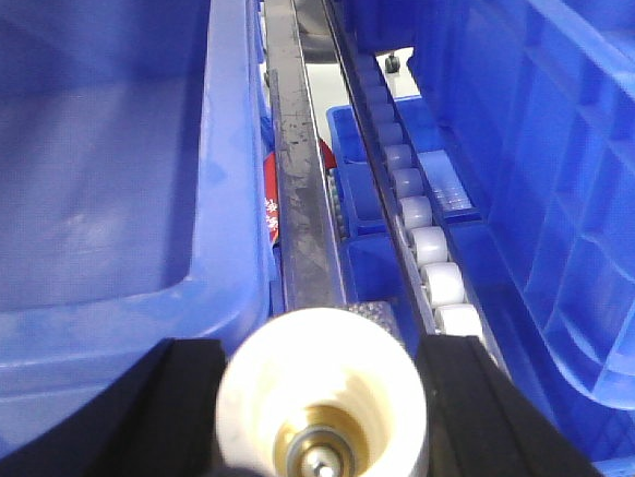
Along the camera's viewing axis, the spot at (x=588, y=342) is 272 mm out.
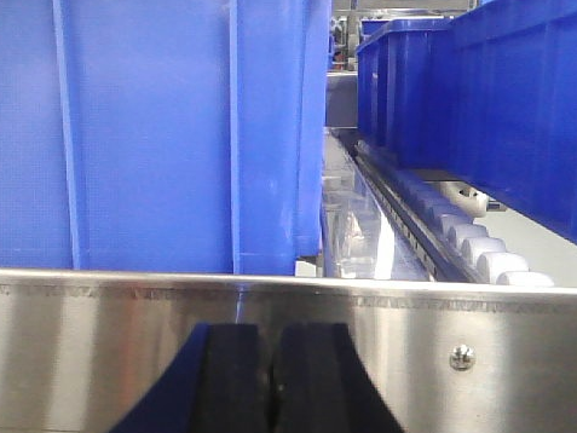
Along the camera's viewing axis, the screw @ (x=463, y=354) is 229 mm out.
